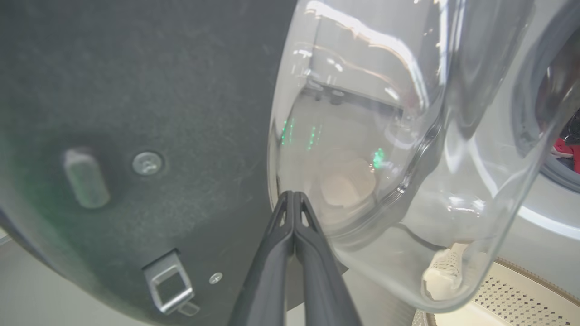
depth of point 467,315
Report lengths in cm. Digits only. 41.2
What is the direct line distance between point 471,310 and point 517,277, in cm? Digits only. 12.0
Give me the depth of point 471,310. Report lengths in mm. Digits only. 416
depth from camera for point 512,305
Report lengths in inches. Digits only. 14.5
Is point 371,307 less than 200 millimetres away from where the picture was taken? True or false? false
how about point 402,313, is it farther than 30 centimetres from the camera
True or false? true
